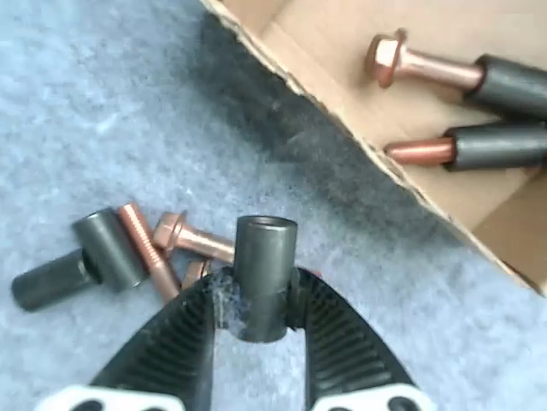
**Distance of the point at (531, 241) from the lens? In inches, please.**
around 5.6 inches

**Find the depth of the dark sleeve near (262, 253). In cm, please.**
around 10.7 centimetres

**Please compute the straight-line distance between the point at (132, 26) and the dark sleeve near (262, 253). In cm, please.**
around 10.5 centimetres

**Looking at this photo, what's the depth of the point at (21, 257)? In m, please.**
around 0.171 metres

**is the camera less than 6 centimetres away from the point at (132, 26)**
nope

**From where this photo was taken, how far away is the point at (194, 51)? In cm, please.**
around 15.1 centimetres

